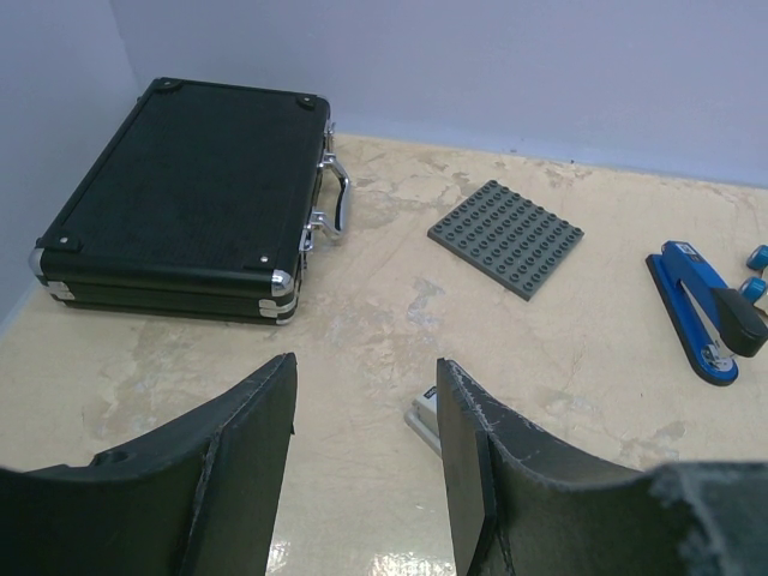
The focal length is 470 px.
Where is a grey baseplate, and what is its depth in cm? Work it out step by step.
Location: (505, 235)
Opposite edges: (460, 204), (557, 267)
Apparent size = sqrt((557 - 460)^2 + (267 - 204)^2) = 116 px
True size ≈ 12.8 cm
Depth = focal length * true size / apparent size = 470 * 12.8 / 116 = 51.9 cm
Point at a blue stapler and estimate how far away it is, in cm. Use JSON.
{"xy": [702, 306], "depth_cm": 42.6}
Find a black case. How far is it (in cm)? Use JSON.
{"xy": [180, 180], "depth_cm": 42.8}
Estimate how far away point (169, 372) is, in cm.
37.3
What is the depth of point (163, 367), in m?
0.38
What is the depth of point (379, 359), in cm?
40.2
